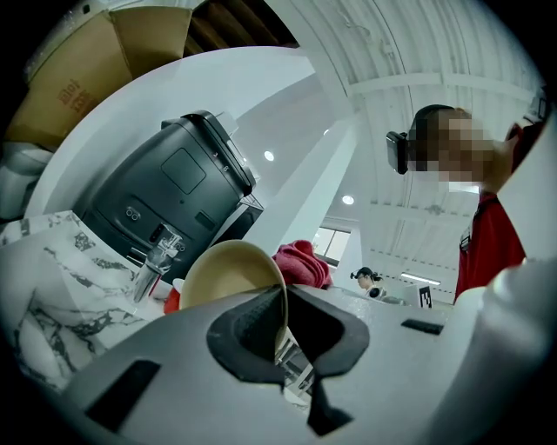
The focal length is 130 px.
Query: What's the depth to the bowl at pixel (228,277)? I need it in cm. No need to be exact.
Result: 12 centimeters
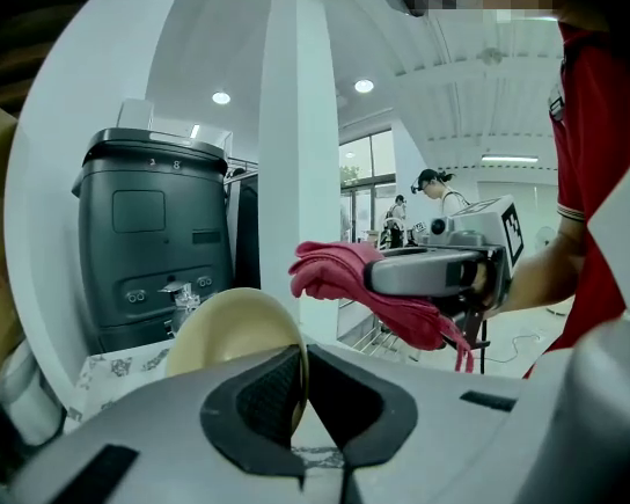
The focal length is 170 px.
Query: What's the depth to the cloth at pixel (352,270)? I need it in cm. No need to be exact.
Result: 13 centimeters
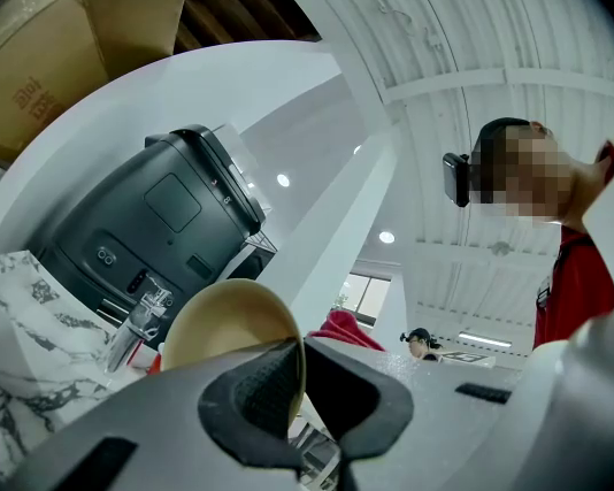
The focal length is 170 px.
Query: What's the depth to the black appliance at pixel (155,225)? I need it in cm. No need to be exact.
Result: 40 centimeters
